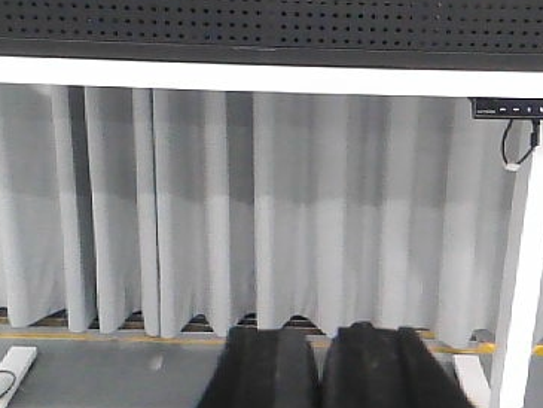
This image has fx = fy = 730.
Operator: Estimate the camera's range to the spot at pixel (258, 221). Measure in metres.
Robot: 1.745
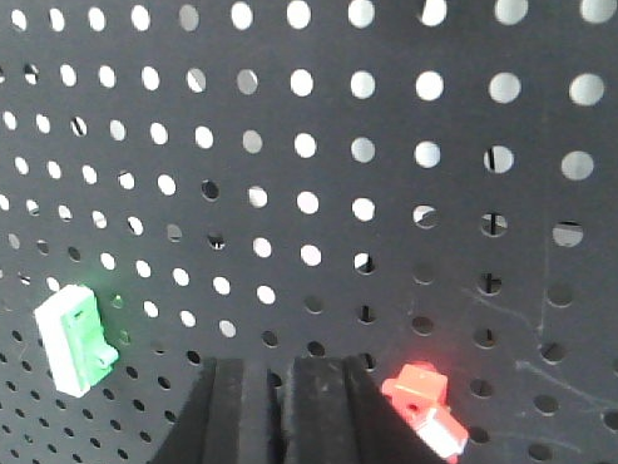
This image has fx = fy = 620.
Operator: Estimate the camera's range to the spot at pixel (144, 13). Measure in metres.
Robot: 0.170
